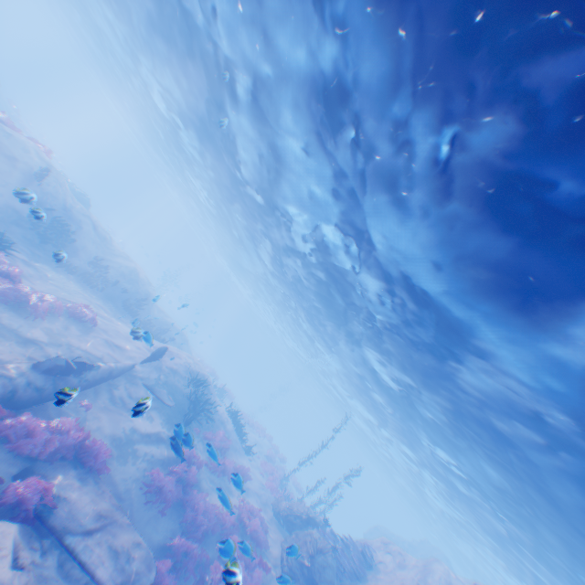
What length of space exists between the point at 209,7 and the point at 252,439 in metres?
30.3

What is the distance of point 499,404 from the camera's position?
11531mm

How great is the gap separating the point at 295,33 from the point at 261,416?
70450 millimetres

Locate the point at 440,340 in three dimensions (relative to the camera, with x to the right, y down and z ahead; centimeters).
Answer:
(619, 201, 1227)

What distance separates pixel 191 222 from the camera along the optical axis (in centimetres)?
6519

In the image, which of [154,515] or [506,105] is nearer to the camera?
[506,105]

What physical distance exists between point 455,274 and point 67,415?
13.5m

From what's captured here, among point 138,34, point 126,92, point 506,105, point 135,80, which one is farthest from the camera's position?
point 126,92

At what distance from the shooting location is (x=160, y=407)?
13.7 meters

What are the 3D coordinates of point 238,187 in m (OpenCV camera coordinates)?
(-4.17, -8.02, 22.41)

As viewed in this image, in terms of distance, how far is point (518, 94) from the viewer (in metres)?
5.36

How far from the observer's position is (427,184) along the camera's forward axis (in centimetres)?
815

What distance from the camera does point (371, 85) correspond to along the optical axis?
25.4 feet

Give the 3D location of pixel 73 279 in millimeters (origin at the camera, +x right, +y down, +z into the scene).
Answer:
(-12875, -780, 17203)

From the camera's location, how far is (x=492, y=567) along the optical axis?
28.2 metres

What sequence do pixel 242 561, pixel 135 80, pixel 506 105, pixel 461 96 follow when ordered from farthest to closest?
pixel 135 80 > pixel 242 561 > pixel 461 96 > pixel 506 105

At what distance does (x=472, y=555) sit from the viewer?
32.5 m

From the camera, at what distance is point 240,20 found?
1048cm

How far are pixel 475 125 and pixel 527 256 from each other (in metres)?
3.30

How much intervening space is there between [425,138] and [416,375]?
12.8 metres

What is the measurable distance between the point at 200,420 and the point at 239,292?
5405 cm

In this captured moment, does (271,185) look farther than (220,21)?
Yes

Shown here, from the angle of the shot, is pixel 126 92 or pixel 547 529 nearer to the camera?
pixel 547 529
